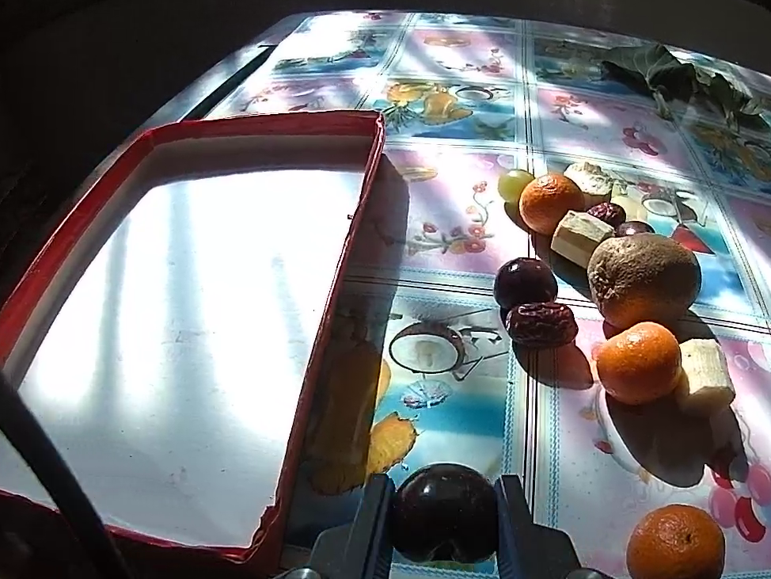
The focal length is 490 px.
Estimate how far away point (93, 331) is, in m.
0.220
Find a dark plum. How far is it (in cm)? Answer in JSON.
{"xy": [446, 504], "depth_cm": 11.0}
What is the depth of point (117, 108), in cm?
126.4
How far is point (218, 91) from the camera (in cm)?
41.3
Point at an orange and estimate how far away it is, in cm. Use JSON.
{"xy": [675, 558], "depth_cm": 13.6}
